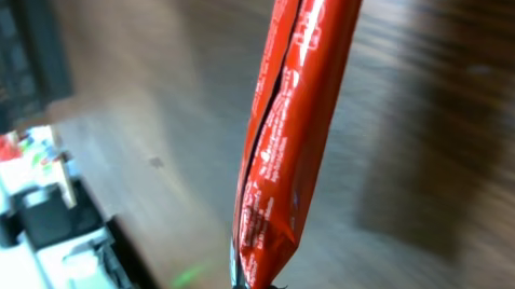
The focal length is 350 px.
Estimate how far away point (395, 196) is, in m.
0.105
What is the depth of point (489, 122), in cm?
7.8
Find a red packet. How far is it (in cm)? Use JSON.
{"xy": [317, 2], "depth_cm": 6.1}
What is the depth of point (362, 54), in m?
0.098
